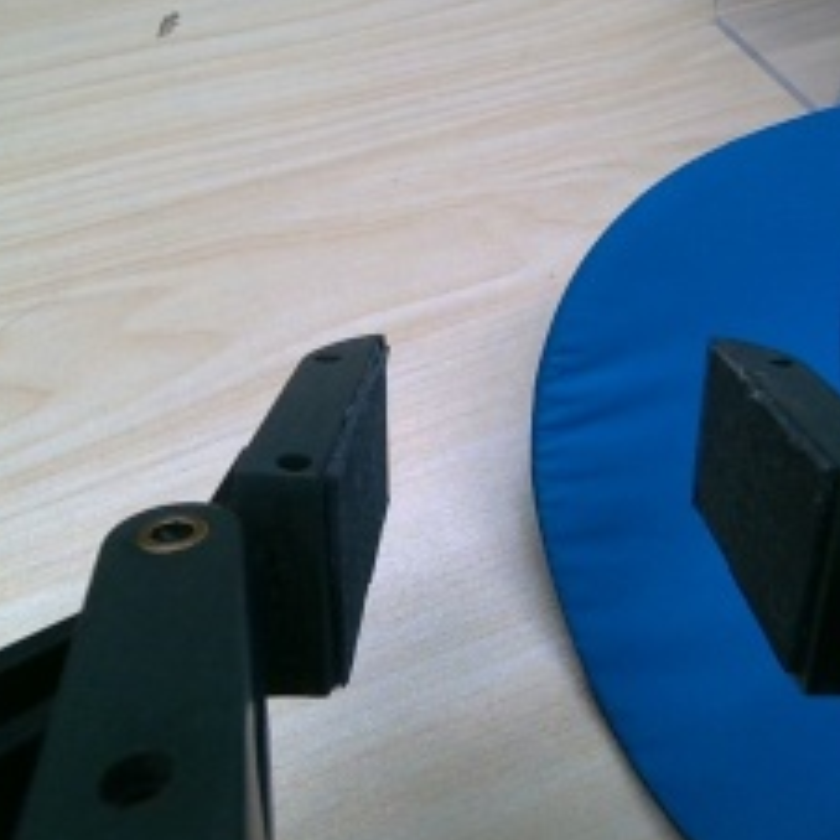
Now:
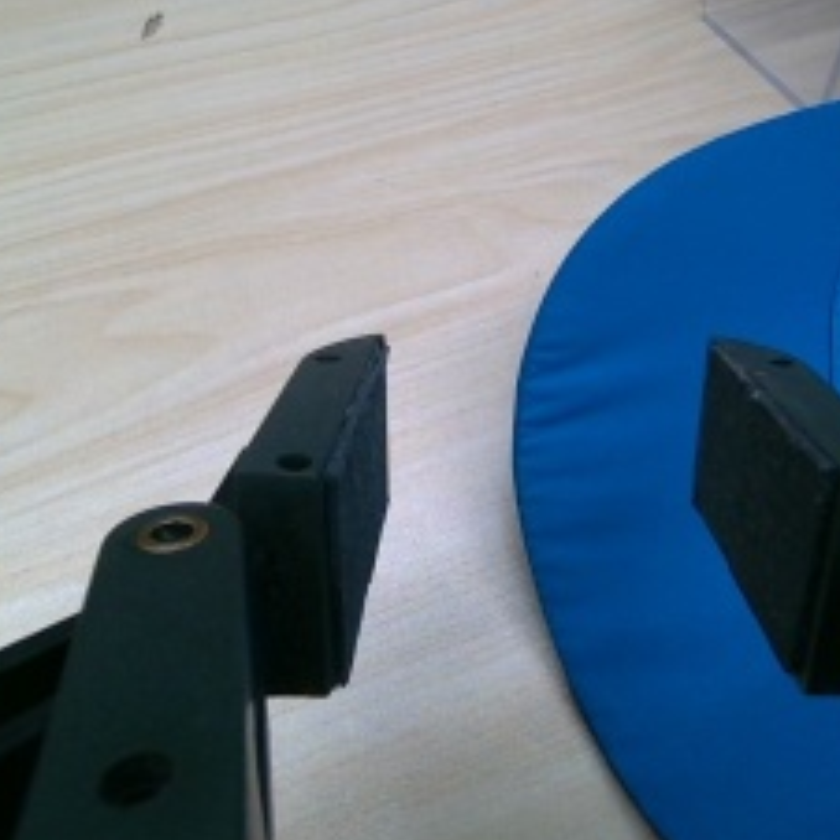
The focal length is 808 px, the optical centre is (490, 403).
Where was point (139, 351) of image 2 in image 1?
[156, 347]
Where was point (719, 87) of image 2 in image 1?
[732, 90]
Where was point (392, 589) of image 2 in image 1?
[408, 585]
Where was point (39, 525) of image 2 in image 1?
[58, 519]
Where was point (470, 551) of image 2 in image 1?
[485, 548]
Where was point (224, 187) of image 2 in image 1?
[240, 186]
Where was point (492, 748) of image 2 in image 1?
[508, 743]
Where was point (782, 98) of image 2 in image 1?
[794, 101]
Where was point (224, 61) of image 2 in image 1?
[239, 61]
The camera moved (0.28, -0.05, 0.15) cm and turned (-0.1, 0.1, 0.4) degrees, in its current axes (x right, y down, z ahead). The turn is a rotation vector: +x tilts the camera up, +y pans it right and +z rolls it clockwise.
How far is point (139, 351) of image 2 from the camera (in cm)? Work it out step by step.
Same point in image 1: (156, 347)
Lens distortion: small
Corrected for the turn = (156, 347) rotated by (0.1, -0.1, -0.4) degrees = (154, 348)
Shift in x = 154 - 139 = 15 px
Pixels from centre = 154 - 490 = -336 px
Depth = (focal length · move right - pixels from centre · move ahead) / shift = (808 · 0.28 - (-336) · 0.15) / 15 = (226.24 - (-50.4)) / 15 = 276.64 / 15 = 18.4 cm
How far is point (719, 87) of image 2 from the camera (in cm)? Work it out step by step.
Same point in image 1: (732, 90)
Lens distortion: small
Corrected for the turn = (732, 90) rotated by (0.1, -0.1, -0.4) degrees = (728, 87)
Shift in x = 728 - 719 = 9 px, too small to triangulate
Depth ≈ 24.3 cm
